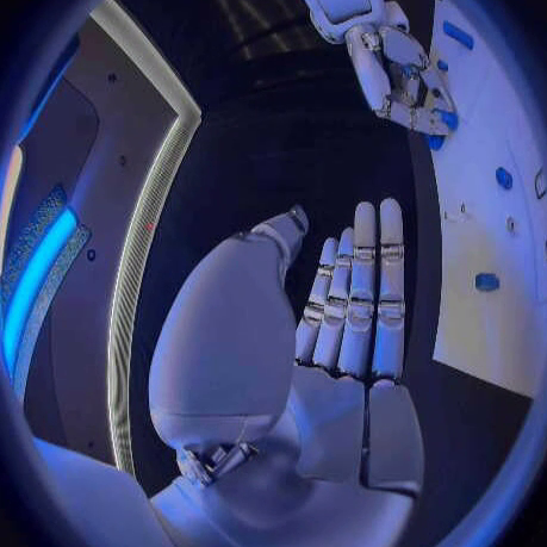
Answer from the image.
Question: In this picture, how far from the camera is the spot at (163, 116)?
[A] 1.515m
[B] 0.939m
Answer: [B]

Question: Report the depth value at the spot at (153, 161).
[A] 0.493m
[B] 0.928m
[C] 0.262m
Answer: [B]

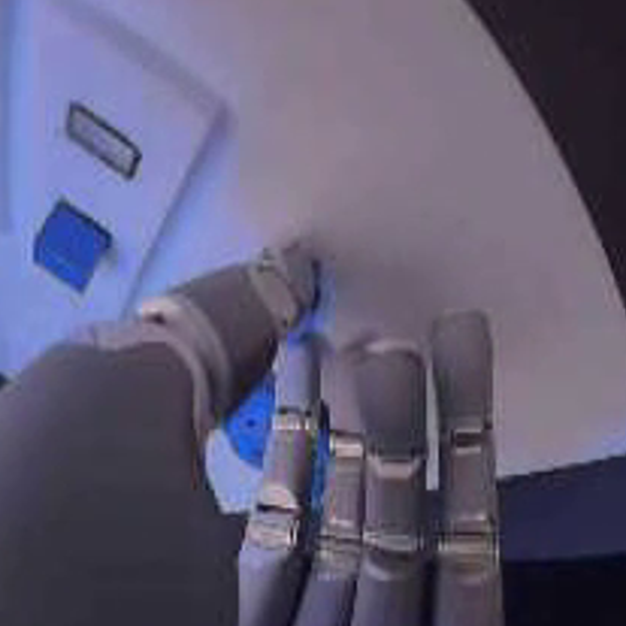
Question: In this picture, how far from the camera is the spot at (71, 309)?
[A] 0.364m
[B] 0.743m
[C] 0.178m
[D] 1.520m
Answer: [C]

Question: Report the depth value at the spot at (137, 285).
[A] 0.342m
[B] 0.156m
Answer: [B]

